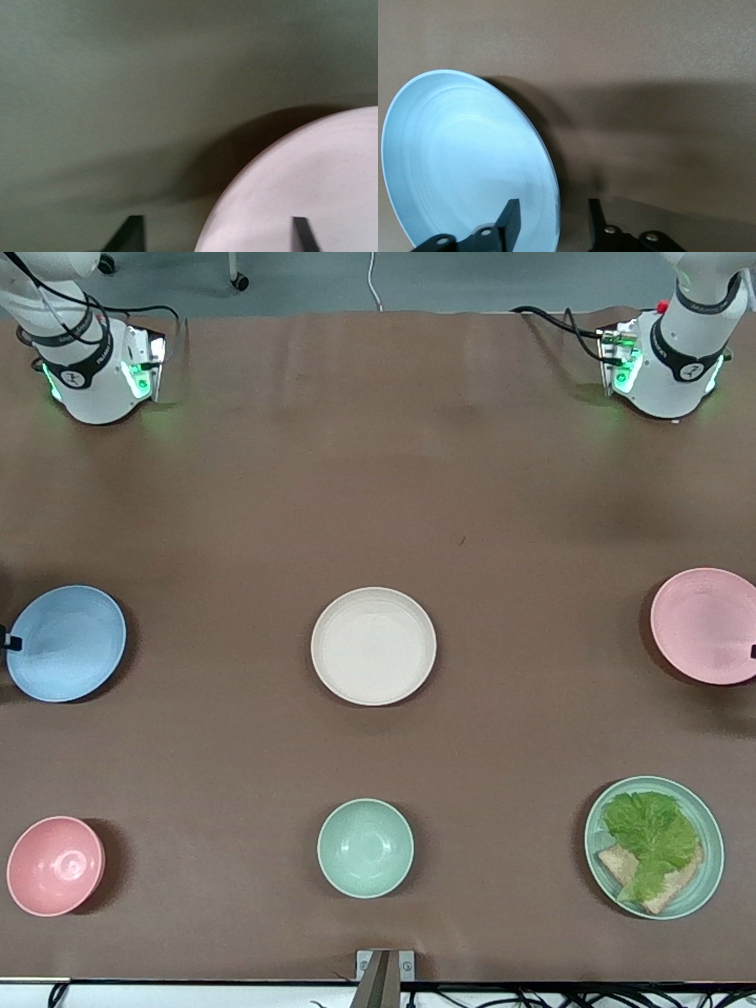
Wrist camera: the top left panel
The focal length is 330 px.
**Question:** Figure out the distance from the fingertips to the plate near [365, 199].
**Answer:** 0.105 m

